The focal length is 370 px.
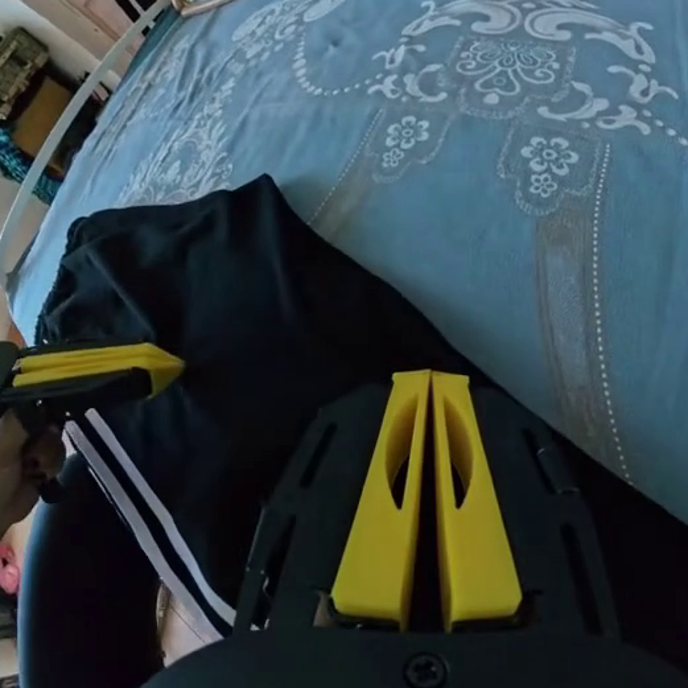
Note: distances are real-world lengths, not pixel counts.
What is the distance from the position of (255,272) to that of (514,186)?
0.20 metres

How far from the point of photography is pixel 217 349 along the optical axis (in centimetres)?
29.7

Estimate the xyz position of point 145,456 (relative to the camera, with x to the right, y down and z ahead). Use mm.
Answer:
(-191, 97, 321)

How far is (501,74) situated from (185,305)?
350mm

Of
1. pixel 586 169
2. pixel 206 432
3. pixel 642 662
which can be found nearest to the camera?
pixel 642 662

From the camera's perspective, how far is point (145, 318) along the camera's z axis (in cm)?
35.3

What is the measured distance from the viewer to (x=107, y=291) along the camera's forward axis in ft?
1.38

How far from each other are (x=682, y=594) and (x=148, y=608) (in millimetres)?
543

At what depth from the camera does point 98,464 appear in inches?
13.26

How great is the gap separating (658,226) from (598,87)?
0.479 feet

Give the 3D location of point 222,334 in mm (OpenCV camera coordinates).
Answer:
(-98, -9, 299)

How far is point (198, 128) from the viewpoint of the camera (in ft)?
1.59

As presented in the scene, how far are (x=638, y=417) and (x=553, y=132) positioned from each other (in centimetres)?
21.7

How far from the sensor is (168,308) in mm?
346

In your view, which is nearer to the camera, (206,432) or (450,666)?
(450,666)

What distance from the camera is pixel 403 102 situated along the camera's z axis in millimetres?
307

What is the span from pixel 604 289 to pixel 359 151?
0.23 m

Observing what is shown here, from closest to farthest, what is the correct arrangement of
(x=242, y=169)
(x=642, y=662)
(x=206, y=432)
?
(x=642, y=662)
(x=206, y=432)
(x=242, y=169)

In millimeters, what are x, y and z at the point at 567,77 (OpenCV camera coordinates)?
(173, -239, 237)

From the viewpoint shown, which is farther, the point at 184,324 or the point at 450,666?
the point at 184,324

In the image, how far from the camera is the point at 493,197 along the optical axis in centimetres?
23.9

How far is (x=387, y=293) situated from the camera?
24.4 cm

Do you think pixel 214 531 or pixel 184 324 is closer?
pixel 214 531
